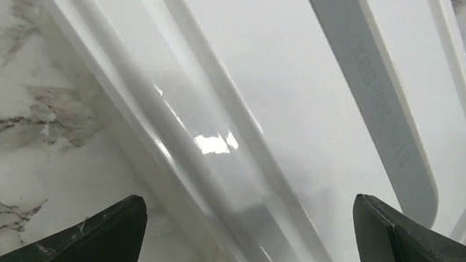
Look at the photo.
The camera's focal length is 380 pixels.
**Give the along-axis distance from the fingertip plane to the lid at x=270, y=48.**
4.7 cm

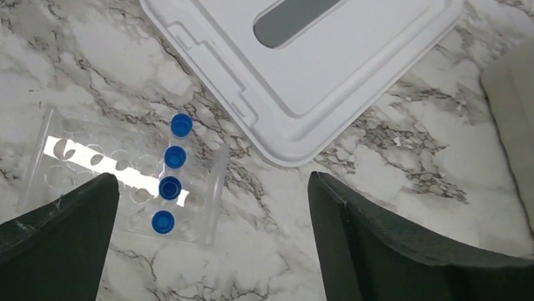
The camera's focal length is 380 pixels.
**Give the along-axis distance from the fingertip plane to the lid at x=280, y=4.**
22.9 cm

